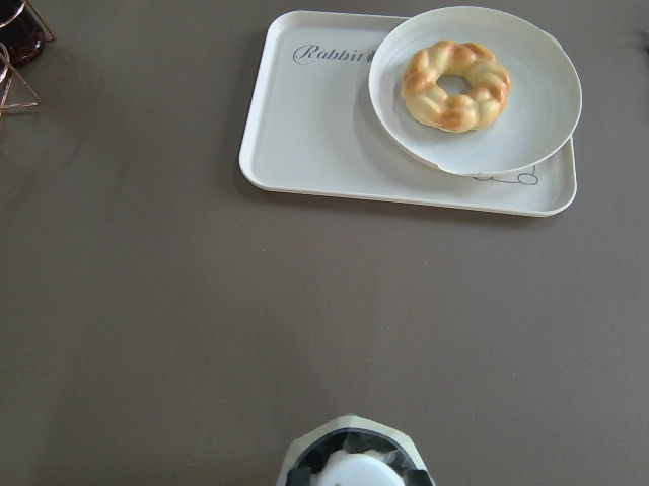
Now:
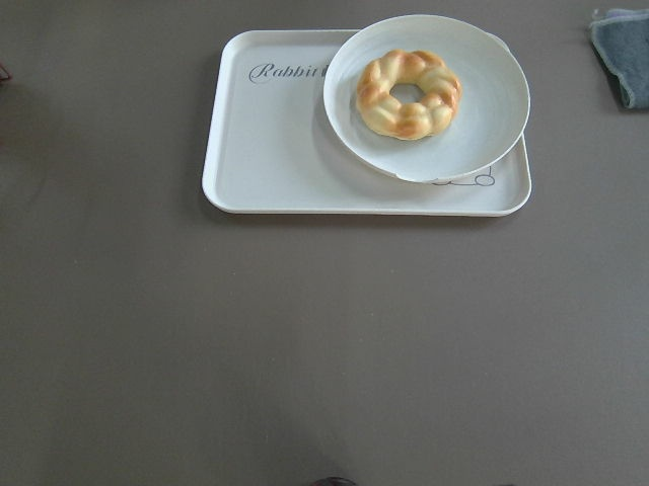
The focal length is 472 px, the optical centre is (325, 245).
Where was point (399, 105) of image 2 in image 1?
[445, 96]
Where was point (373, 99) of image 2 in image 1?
[419, 88]
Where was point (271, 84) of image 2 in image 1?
[315, 66]
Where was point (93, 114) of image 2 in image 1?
[135, 82]
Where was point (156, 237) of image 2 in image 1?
[189, 209]
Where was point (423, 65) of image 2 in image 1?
[473, 57]
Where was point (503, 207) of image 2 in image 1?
[545, 207]
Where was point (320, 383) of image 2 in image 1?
[344, 369]
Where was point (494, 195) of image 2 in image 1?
[536, 195]
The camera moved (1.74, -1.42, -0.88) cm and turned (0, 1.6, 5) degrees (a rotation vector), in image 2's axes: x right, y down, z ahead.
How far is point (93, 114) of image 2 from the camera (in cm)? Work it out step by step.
Same point in image 1: (135, 82)
Lens distortion: small
With the camera's turn undone = (135, 82) rotated by (0, -1.6, -5) degrees = (106, 98)
Parallax in y = 98 - 114 = -16 px
Pixels from centre = 98 - 245 = -147 px
Depth = (focal length × move down - pixels from centre × move ahead) / parallax = (472 × (-1.42) - (-147) × (-0.88)) / (-16) = (-670.24 - 129.36) / (-16) = -799.6 / (-16) = 50.0 cm
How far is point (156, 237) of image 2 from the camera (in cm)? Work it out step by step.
Same point in image 1: (189, 209)
Lens distortion: small
With the camera's turn undone = (189, 209) rotated by (0, -1.6, -5) degrees = (172, 221)
Parallax in x = 172 - 156 = 16 px
Pixels from centre = 172 - 325 = -153 px
Depth = (focal length × move right - pixels from centre × move ahead) / parallax = (472 × 1.74 - (-153) × (-0.88)) / 16 = (821.28 - 134.64) / 16 = 686.64 / 16 = 42.9 cm
